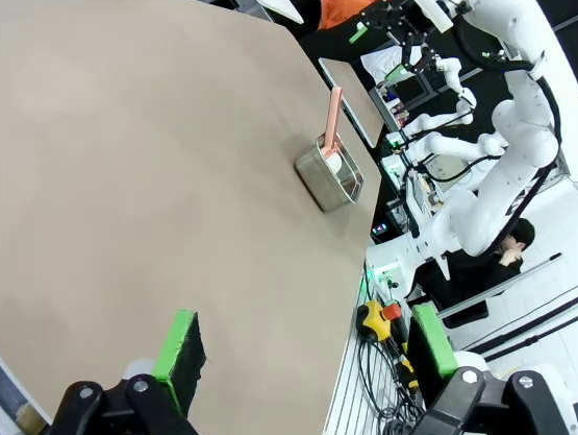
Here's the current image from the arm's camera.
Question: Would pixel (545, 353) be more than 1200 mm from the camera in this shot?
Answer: Yes.

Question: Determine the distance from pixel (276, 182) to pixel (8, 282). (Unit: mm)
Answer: Around 407 mm.

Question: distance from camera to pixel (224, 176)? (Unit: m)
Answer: It's about 0.441 m away.

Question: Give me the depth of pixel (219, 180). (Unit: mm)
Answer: 429 mm from the camera.

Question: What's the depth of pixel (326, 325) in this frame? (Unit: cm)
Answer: I'd estimate 47.7 cm.

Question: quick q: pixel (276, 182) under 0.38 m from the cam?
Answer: No.

